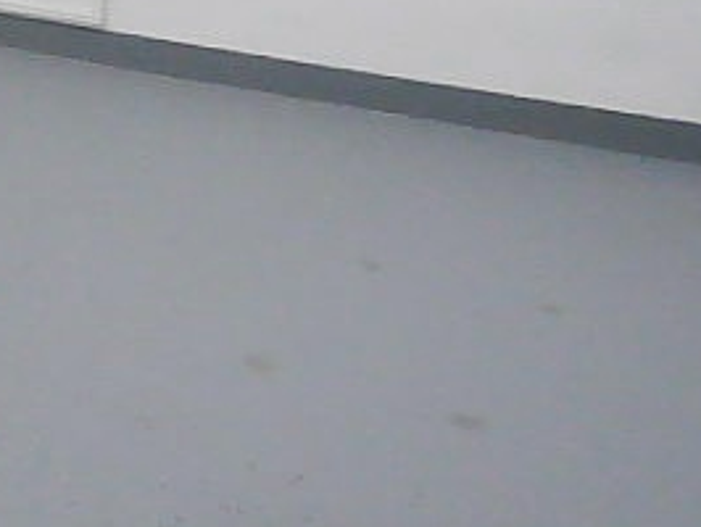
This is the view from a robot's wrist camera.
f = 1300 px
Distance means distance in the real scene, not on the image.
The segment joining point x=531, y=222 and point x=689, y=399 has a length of 0.74 metres.
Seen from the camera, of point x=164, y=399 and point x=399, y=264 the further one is point x=399, y=264.
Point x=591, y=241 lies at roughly 2.61 metres from the camera.
